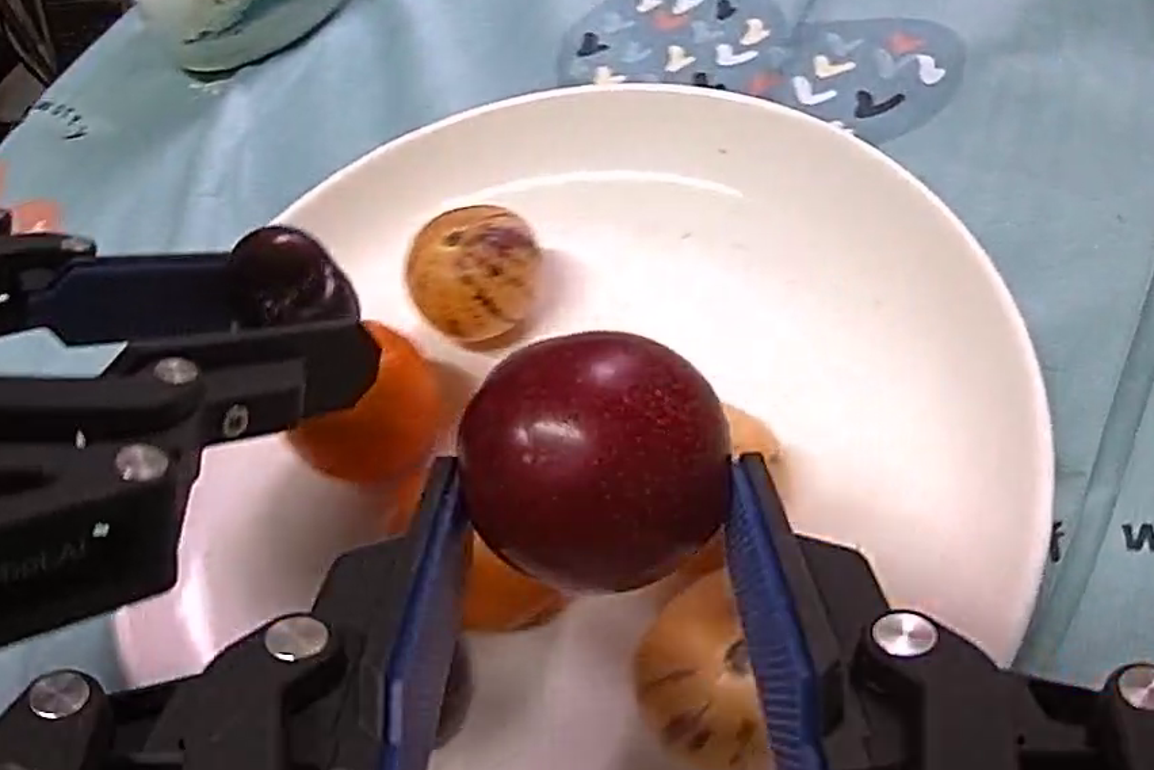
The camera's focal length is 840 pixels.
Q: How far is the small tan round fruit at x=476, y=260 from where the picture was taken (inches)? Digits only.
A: 9.2
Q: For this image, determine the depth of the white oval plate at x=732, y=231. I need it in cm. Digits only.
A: 25.5
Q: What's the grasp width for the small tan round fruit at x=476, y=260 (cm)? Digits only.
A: 3.9
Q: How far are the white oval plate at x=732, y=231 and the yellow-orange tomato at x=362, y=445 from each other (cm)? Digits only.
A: 12.7
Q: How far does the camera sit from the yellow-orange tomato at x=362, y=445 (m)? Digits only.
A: 0.212
